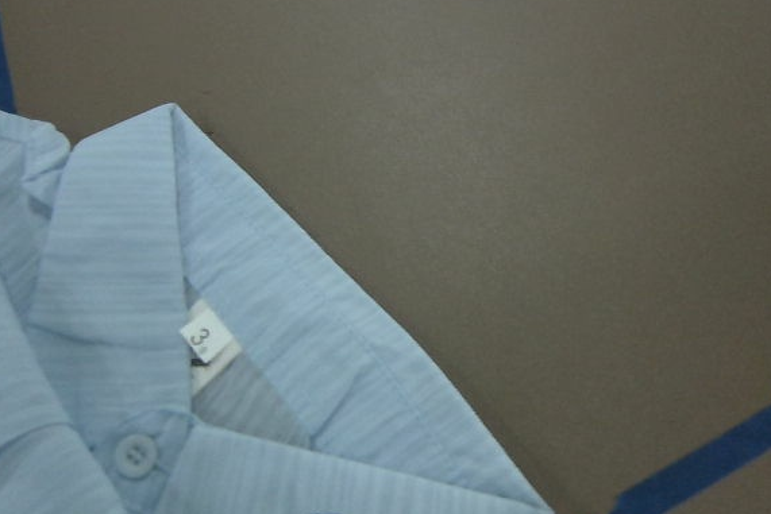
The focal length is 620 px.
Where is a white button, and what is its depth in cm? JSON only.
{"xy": [135, 449], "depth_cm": 18.4}
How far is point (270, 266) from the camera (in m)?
0.22
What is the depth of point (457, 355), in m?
0.20
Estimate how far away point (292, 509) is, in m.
0.17
